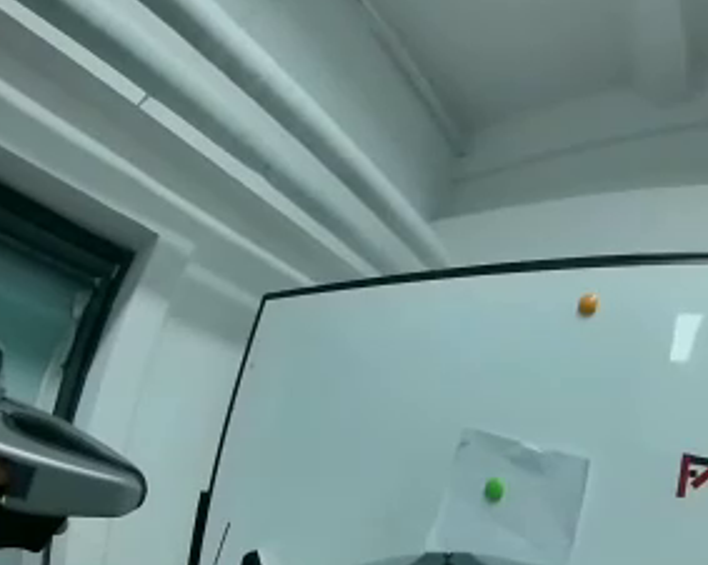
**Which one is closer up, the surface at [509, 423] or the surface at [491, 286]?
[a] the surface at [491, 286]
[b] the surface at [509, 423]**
b

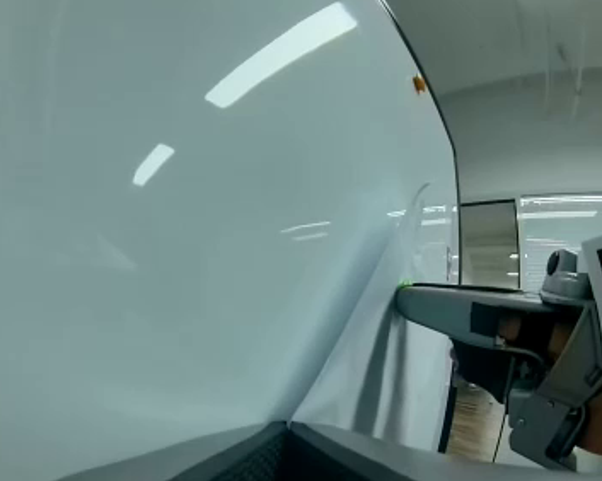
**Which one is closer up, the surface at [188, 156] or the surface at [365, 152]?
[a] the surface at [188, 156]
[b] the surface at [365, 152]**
a

